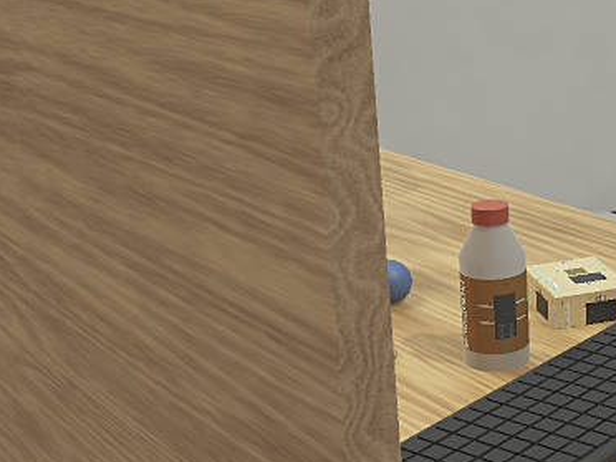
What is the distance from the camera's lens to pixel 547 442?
96.2 centimetres

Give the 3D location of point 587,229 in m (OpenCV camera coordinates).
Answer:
(0.288, -0.001, 1.452)

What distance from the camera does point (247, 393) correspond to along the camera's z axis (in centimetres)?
48.7

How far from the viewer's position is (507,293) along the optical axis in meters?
1.107

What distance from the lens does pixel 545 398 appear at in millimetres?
1033

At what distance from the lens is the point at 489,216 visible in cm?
109.9

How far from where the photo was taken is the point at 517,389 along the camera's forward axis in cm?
104.8

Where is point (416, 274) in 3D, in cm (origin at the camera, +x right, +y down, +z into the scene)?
(10.4, 4.2, 136.6)

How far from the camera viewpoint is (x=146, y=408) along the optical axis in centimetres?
57.6

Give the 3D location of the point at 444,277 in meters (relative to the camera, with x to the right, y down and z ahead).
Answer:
(0.130, 0.044, 1.350)

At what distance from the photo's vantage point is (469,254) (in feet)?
3.640

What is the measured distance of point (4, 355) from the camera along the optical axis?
2.427 ft
